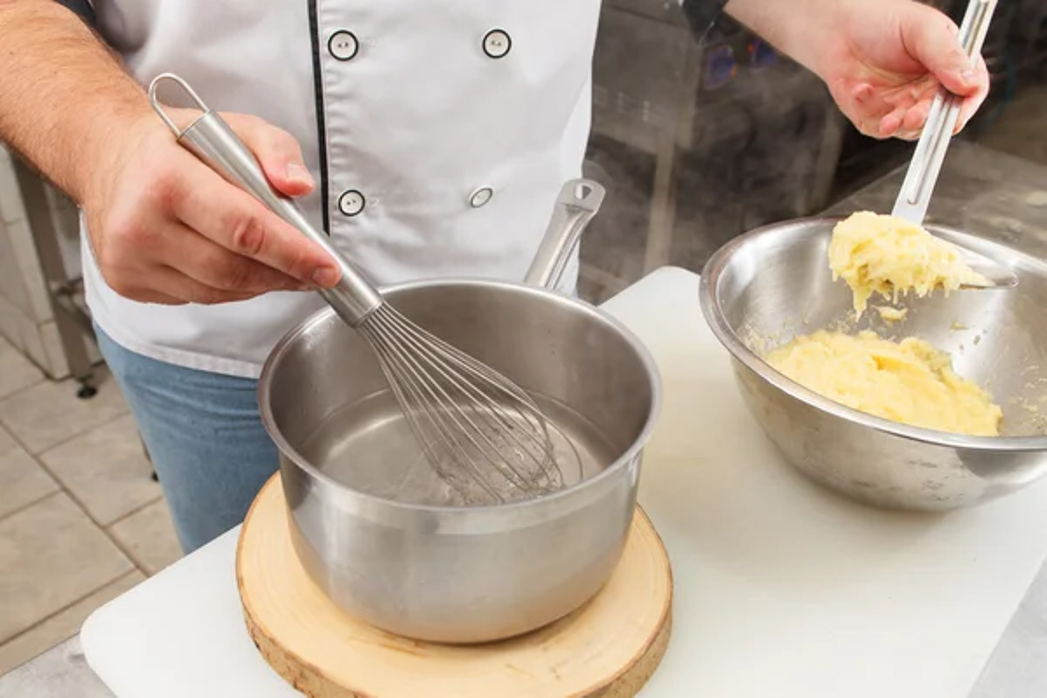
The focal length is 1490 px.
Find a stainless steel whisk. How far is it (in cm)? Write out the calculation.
Position in the image: (407, 353)
Edge pixels: (156, 81), (540, 492)
Size in pixels = sqrt((540 - 156)**2 + (492 - 81)**2) = 562 px
Physical size ~ 28.2 cm
Distance = focal length * physical size / size in pixels = 1490 * 28.2 / 562 = 74.8 cm
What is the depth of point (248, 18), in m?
0.77
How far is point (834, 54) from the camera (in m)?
0.89
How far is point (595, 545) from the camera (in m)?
0.66
